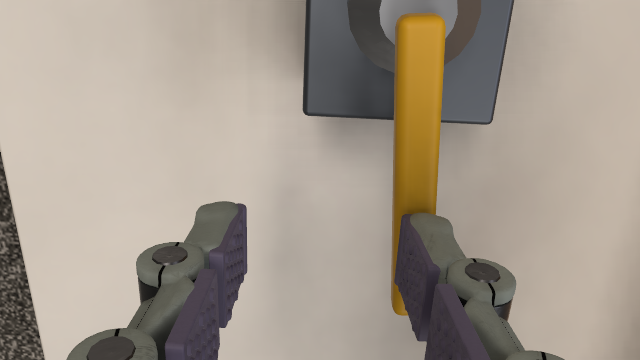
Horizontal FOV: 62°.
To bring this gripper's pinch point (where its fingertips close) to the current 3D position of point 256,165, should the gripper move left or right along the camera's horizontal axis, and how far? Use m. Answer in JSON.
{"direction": "left", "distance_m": 0.029}

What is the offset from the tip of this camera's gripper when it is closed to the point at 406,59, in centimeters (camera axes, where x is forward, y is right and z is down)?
(-0.6, 2.0, -5.5)

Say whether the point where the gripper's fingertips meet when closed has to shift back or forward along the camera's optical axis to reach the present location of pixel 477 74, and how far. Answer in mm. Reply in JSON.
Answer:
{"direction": "forward", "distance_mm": 22}

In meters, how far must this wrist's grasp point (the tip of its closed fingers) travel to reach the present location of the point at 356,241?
0.099

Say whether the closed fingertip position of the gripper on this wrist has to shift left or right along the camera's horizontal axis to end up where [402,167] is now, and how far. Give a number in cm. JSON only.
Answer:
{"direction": "right", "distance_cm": 2.0}

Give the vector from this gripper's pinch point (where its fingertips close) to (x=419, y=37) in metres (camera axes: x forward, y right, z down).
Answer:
(-0.008, 0.022, -0.059)

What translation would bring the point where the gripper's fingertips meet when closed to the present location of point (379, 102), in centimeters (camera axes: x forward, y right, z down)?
(2.6, 1.6, -4.9)

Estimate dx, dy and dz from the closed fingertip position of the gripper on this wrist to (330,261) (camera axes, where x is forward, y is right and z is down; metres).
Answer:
(0.103, 0.003, 0.012)

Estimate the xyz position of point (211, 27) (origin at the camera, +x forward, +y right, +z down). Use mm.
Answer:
(201, -41, -58)

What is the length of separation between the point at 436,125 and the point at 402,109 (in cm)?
1.0

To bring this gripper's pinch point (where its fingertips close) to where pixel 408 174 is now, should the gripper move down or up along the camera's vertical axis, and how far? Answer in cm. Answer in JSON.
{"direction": "up", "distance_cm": 2.6}

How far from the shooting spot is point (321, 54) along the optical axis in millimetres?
159

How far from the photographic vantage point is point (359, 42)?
146 mm

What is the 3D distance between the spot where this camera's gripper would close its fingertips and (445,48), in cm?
6.8

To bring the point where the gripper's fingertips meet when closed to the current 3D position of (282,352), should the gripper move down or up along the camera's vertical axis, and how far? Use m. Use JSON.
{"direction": "down", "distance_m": 0.061}

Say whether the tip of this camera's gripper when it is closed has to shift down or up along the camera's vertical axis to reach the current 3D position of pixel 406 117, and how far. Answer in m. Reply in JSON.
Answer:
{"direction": "up", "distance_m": 0.041}

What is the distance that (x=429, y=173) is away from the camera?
144 mm

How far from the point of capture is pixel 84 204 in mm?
233

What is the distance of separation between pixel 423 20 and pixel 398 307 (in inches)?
3.33
